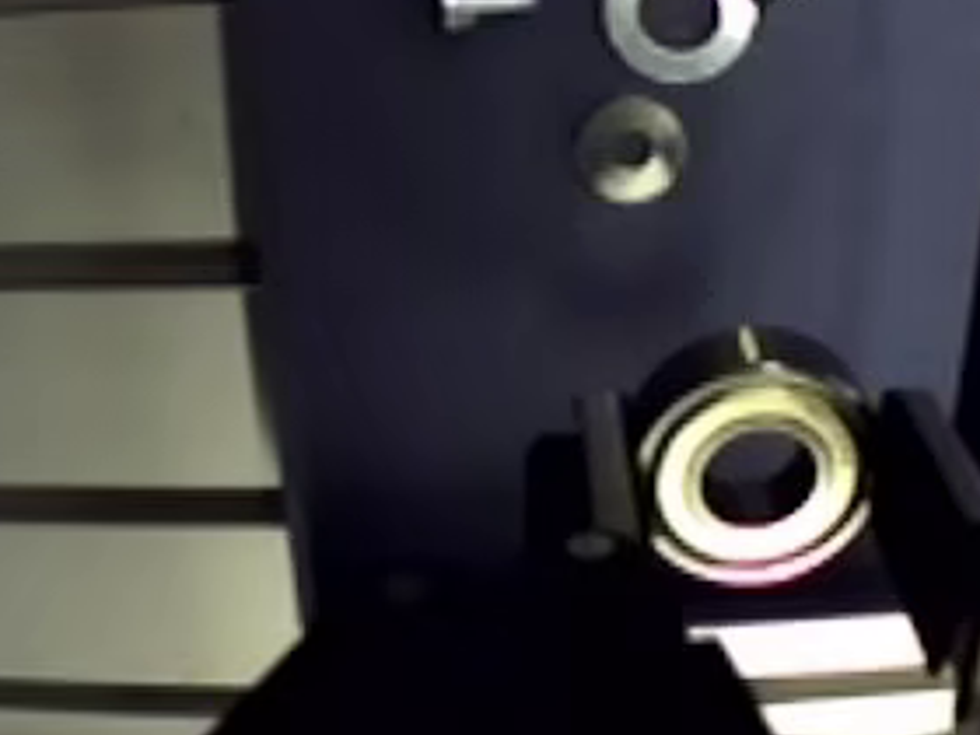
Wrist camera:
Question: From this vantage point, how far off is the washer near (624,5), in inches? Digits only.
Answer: 8

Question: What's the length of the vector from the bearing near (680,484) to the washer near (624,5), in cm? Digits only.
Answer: 7

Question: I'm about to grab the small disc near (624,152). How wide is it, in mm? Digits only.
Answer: 17

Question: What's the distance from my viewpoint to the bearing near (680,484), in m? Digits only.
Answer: 0.17

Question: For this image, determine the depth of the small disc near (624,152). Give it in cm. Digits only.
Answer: 21

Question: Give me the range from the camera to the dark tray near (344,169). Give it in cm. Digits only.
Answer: 21

